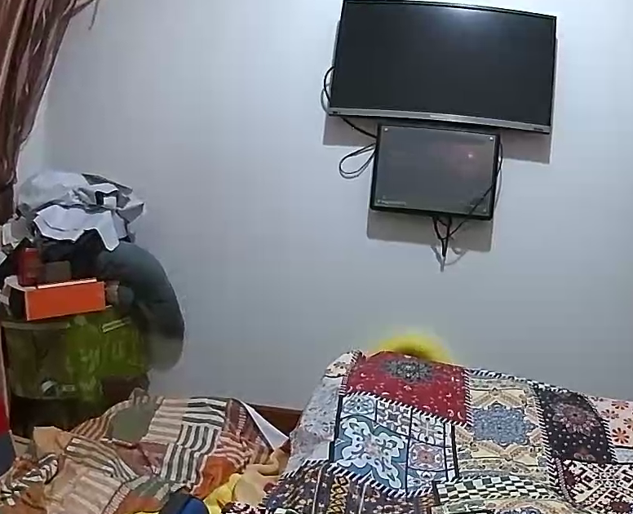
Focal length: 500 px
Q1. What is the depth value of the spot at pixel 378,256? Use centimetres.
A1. Maybe 170.2 centimetres.

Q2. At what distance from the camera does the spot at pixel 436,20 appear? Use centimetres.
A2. Approximately 155.6 centimetres.

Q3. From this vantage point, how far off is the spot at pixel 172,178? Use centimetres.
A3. Somewhere near 187.4 centimetres.

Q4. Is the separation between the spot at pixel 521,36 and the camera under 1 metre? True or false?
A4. false

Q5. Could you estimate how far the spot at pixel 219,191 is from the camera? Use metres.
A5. Roughly 1.829 metres.

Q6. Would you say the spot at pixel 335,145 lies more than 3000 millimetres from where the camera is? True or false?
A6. false

